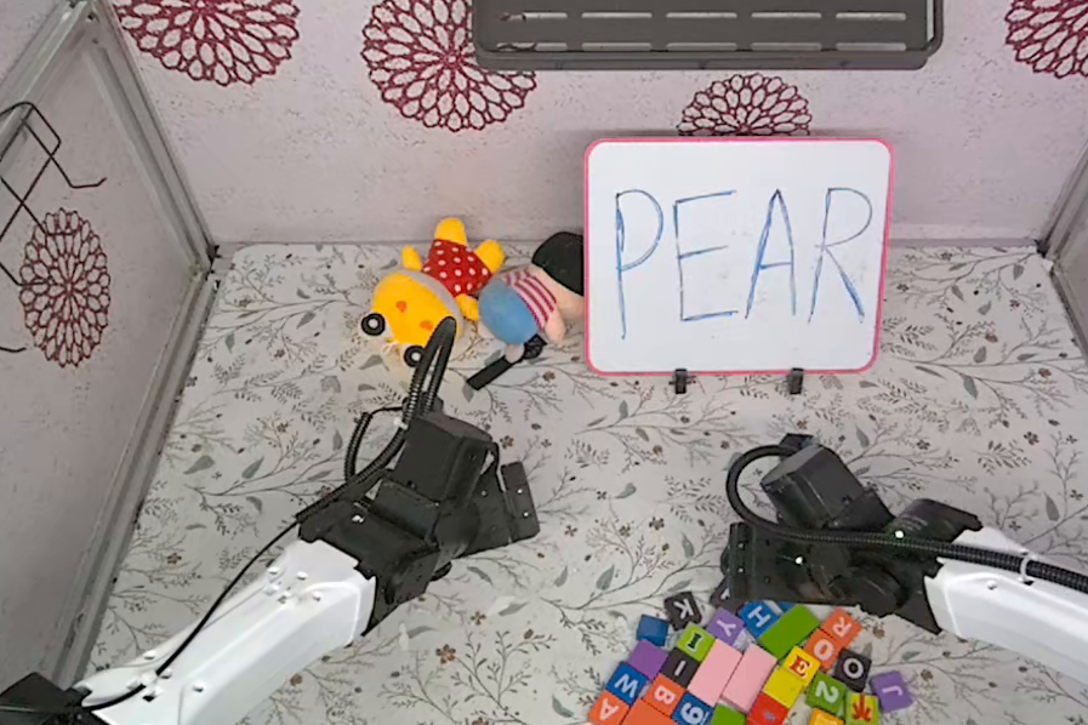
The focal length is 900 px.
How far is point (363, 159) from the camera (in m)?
1.170
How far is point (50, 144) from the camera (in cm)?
86.5
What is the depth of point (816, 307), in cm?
105.8
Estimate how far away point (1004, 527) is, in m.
0.969
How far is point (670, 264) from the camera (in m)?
1.038
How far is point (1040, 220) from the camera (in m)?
1.238
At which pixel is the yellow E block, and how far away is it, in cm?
(787, 683), 84.7 cm
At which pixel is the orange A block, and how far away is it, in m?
(607, 712), 0.835 m
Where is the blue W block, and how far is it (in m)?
(626, 683), 0.857 m
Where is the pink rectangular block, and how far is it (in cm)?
(730, 675), 85.8 cm
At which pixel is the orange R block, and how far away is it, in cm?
(839, 629), 88.7 cm
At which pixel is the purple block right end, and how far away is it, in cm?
(893, 690), 85.1 cm
